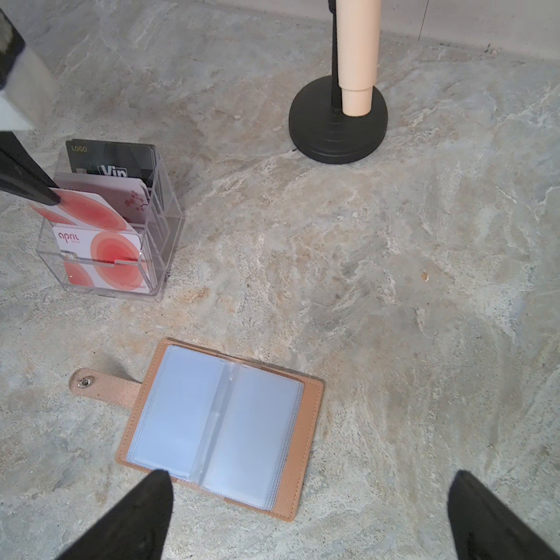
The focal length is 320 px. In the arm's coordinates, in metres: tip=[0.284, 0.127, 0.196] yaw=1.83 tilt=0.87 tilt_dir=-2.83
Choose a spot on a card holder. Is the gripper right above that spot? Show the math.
Card holder: pixel (219, 430)
Spot straight below the gripper: (321, 461)
Gap right in the picture ≈ -0.088 m
Gap up in the picture ≈ 0.022 m
Picture right, in the arm's axes = (cos(yaw), sin(yaw)) = (cos(1.83), sin(1.83)) = (-0.256, 0.967)
Picture up, in the arm's axes = (-sin(yaw), cos(yaw)) = (-0.967, -0.256)
Move = gap right × picture right + gap up × picture up = -0.088 × (-0.256, 0.967) + 0.022 × (-0.967, -0.256) = (0.001, -0.091) m
Target = tip + move = (0.284, 0.127) + (0.001, -0.091) = (0.285, 0.036) m
Distance to move = √(0.001² + (-0.091)²) = 0.091 m
Lined up (within 0.02 m)? 0.091 ≥ 0.02, so no
